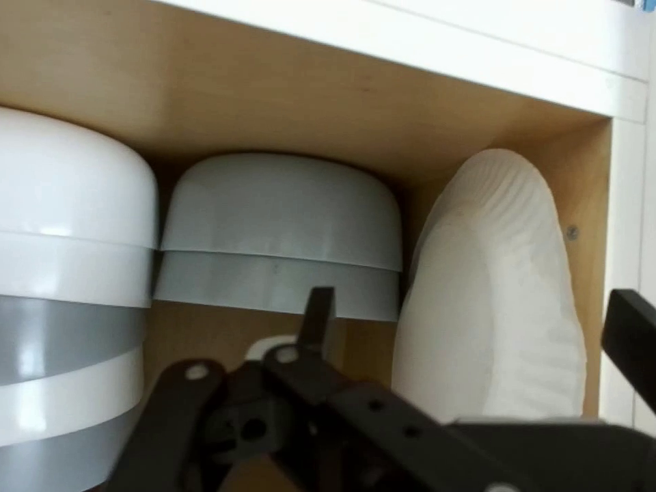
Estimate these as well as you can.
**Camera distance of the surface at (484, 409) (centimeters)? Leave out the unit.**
19.8

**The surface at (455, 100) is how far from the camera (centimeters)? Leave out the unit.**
20.6

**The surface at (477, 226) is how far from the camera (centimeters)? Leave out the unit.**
23.2

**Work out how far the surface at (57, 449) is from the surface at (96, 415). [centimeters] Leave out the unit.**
2.4

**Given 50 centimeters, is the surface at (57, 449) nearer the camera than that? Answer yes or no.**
Yes.

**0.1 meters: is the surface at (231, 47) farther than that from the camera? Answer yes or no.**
Yes.

